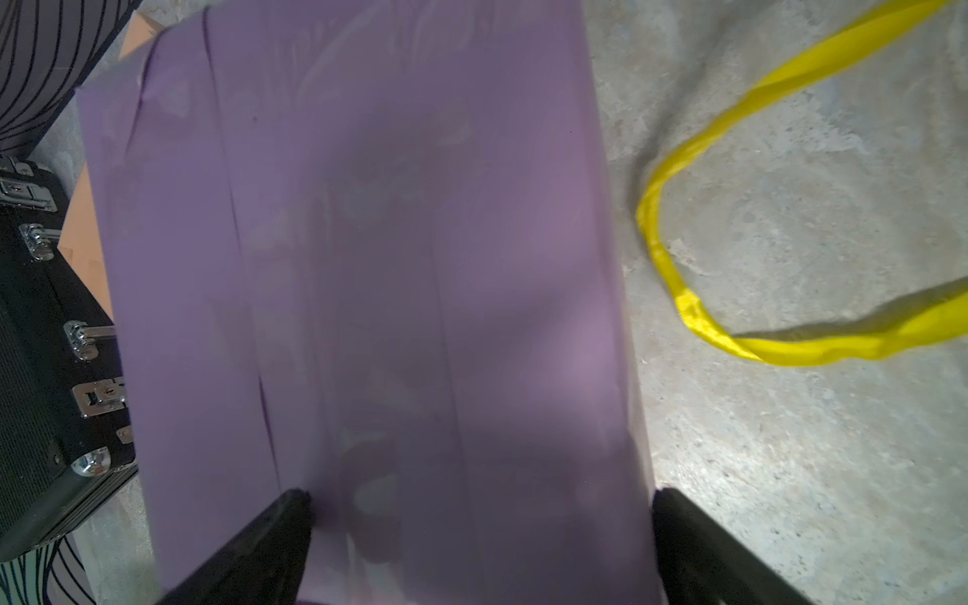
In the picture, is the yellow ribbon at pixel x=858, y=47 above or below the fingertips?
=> Above
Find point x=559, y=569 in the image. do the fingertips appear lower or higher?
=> Higher
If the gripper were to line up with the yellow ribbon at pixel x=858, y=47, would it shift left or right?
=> Right
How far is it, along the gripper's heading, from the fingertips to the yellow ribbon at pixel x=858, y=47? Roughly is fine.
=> Approximately 12 centimeters
